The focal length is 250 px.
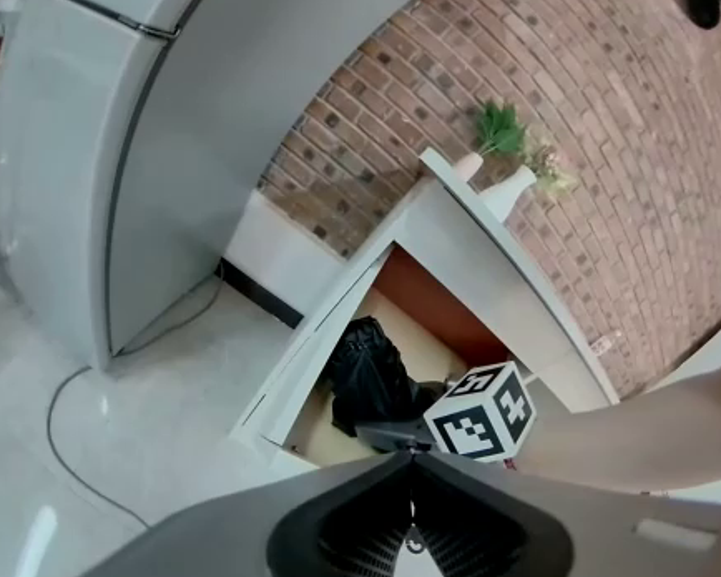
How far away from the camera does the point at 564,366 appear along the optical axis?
0.30 m

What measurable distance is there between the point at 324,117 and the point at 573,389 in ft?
3.05

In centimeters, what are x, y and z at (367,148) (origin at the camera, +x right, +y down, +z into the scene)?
(1.1, -42.2, 73.8)

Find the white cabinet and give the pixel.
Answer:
(519, 268)

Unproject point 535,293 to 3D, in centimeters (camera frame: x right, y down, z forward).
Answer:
(21.6, 0.0, 26.8)

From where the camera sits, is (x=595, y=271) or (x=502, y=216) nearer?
(x=502, y=216)

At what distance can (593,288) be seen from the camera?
763 mm

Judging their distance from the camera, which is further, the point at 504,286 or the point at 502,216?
the point at 502,216

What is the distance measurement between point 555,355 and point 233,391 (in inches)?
31.74

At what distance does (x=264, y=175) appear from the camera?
822 mm

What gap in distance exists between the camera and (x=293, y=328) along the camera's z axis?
1.01m

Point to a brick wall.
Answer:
(610, 112)

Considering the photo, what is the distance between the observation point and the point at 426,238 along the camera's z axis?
277mm

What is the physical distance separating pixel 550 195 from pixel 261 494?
83.6cm

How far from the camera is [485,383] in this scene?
190 mm

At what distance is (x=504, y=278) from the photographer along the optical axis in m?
0.27

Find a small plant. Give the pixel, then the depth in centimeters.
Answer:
(502, 135), 55.0 centimeters

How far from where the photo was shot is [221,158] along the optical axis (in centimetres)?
53.4

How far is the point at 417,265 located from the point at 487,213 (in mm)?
166

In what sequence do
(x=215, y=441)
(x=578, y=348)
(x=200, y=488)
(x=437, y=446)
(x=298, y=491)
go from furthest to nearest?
1. (x=215, y=441)
2. (x=200, y=488)
3. (x=578, y=348)
4. (x=437, y=446)
5. (x=298, y=491)

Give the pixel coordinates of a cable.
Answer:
(62, 461)
